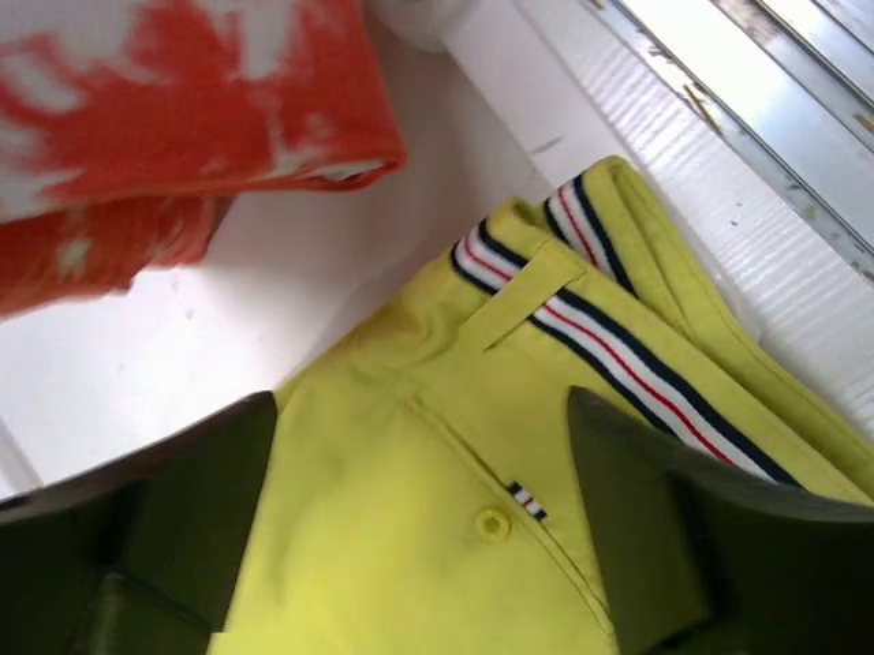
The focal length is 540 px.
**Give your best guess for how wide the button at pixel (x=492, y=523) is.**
I'd put it at 1.5 cm.

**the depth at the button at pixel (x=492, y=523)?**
Its depth is about 23.2 cm.

